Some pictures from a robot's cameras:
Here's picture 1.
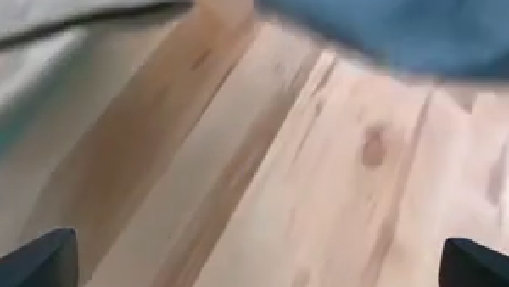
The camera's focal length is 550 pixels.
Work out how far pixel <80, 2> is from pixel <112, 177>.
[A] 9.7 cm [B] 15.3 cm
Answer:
A
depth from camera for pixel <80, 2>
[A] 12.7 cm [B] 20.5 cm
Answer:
B
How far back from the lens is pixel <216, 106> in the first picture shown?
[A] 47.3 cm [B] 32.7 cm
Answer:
B
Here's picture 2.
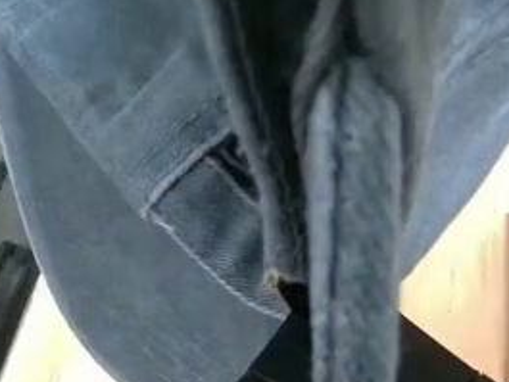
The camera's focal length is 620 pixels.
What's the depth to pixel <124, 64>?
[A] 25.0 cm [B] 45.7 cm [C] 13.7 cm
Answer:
C
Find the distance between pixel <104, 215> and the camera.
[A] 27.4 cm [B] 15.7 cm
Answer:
B
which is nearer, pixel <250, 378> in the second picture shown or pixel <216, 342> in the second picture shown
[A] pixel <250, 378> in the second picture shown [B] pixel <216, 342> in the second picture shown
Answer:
A
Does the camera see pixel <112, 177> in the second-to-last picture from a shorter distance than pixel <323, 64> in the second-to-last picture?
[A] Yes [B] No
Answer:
A
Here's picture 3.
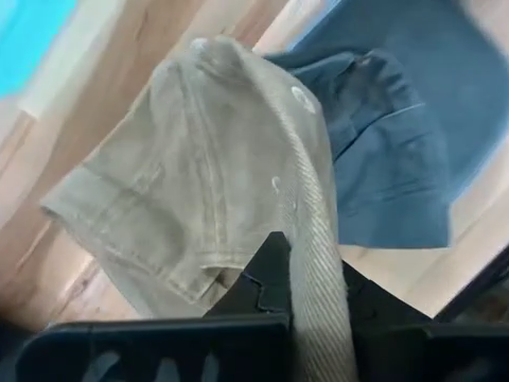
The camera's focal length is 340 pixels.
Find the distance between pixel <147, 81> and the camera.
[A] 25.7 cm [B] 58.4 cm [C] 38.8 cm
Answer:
A
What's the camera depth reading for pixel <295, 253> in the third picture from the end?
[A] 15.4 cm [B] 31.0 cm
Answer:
B
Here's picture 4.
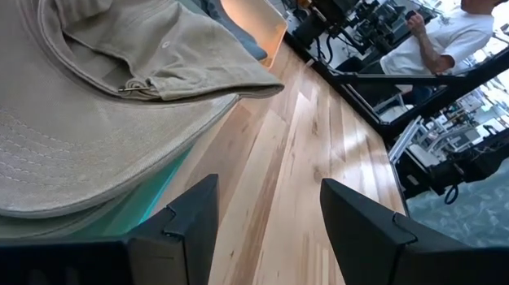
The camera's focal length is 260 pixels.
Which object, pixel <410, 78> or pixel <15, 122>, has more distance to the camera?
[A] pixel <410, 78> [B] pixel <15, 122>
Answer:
A
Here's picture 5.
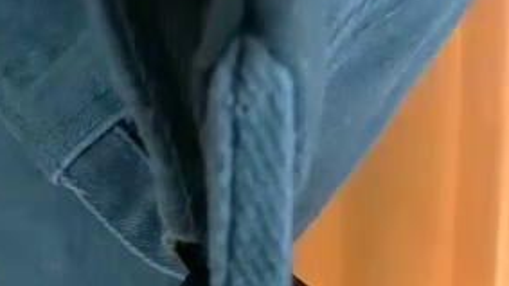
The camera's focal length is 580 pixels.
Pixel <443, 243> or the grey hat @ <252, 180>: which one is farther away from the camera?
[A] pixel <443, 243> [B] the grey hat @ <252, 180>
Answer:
A
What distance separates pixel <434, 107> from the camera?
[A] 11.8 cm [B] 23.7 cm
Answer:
B
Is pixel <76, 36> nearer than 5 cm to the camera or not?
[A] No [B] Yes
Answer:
A
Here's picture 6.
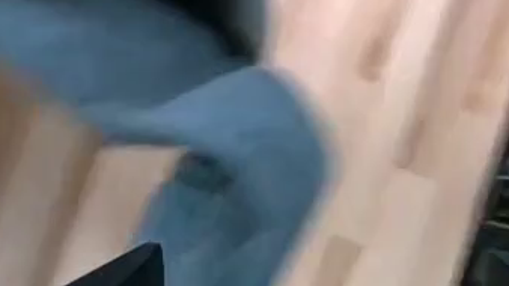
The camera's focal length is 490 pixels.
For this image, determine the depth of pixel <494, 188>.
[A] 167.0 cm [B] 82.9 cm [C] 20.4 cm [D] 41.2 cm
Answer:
D
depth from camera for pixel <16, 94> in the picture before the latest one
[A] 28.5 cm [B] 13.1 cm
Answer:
B
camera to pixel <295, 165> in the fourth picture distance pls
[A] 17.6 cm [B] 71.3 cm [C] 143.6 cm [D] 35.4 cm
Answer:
D
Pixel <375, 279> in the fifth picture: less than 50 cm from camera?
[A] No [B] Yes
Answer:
B
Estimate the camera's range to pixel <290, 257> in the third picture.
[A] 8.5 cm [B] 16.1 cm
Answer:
A
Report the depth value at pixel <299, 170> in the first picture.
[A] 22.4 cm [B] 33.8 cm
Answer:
B
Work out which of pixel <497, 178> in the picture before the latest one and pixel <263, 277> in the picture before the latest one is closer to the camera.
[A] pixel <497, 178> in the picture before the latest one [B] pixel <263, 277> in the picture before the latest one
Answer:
B
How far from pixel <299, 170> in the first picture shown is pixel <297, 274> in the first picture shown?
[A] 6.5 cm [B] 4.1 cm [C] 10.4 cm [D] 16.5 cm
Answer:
A
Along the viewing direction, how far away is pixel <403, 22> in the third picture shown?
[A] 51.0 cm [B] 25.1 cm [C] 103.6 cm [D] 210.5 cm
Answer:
B
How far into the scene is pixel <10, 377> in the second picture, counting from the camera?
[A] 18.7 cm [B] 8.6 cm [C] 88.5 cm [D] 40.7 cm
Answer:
D
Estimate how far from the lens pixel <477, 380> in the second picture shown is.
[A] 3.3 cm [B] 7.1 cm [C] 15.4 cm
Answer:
B
